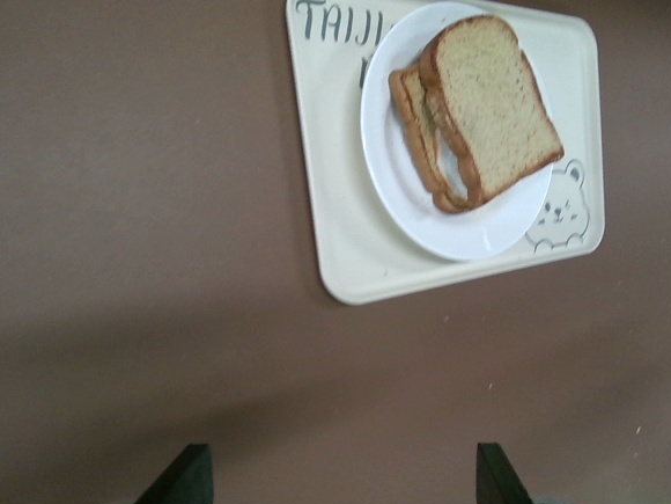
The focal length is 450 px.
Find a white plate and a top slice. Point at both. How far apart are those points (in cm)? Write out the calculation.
White plate: pixel (477, 234), depth ≈ 44.7 cm
Top slice: pixel (484, 101), depth ≈ 37.9 cm
Gap in the image plane ≈ 10.6 cm
Depth gap = 44.7 - 37.9 = 6.8 cm
Straight-line distance = √(gap in the image plane² + depth gap²) = √(10.6² + 6.8²) = 12.6 cm
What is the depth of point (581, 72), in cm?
51.2
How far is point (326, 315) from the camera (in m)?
0.373
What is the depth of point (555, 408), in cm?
53.3
